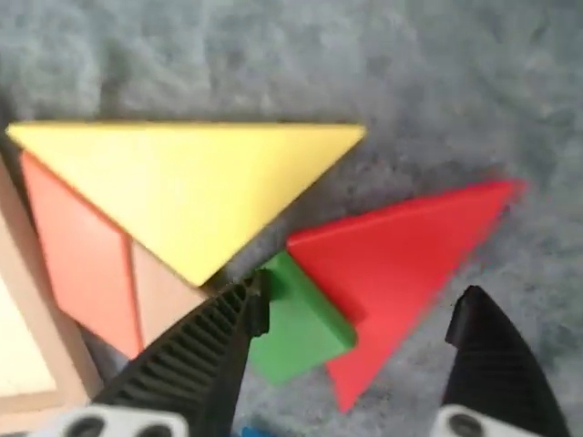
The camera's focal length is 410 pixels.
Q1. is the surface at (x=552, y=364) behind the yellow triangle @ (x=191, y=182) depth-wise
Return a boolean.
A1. true

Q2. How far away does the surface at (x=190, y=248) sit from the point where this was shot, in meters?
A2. About 0.12 meters from the camera.

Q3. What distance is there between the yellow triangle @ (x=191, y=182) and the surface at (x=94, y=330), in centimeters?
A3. roughly 6 centimeters

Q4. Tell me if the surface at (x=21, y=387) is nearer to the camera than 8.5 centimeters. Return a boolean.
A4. false

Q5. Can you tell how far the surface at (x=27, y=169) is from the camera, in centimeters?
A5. Around 11 centimeters.

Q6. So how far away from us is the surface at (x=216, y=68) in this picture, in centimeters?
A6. I'd estimate 11 centimeters.

